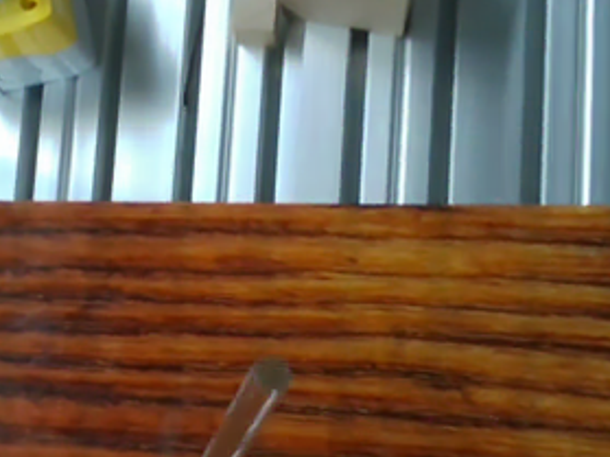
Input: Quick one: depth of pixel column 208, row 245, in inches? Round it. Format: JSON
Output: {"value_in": 18}
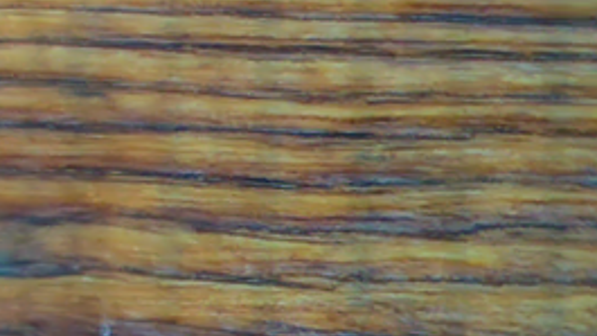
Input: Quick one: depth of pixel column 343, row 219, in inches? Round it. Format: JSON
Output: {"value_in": 17}
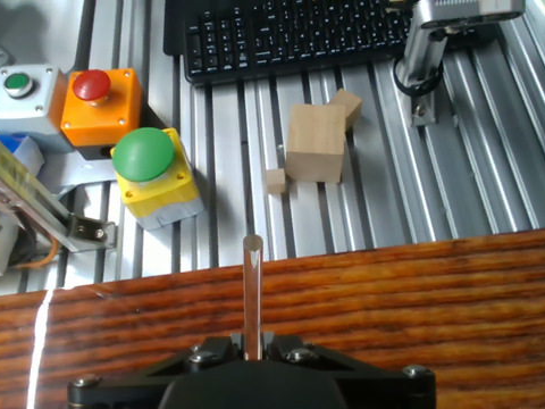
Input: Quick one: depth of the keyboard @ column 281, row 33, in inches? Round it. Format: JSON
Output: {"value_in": 25}
